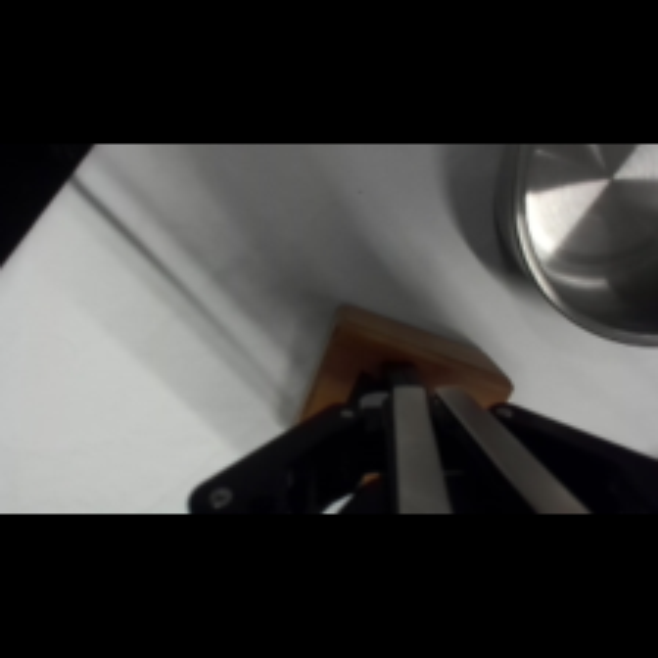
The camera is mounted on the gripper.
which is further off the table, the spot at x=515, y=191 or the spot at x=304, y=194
Of the spot at x=515, y=191 and the spot at x=304, y=194, the spot at x=515, y=191 is higher.
